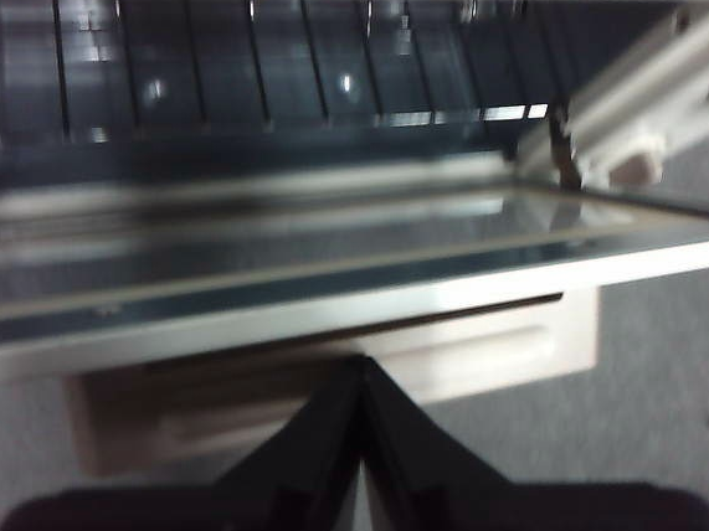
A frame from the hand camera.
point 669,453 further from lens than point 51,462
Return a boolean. True
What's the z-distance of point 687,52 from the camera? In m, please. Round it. 0.18 metres
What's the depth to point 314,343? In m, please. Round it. 0.15 metres
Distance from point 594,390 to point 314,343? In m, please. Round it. 0.24 metres
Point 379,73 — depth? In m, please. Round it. 0.24 metres
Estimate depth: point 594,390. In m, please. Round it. 0.33 metres
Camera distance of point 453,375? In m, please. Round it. 0.16 metres
